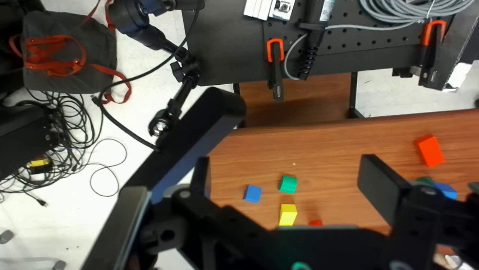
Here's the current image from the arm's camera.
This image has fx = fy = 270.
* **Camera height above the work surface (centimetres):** 49.4
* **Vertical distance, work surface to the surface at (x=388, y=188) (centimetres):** 38.5
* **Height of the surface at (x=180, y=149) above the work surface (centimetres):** 27.5
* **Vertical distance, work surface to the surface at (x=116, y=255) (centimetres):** 43.8
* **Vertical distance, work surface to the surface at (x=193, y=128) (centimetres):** 27.5
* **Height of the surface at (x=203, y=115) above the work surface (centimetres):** 27.5
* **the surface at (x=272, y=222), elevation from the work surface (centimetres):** 0.0
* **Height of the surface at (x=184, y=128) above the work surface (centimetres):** 26.9
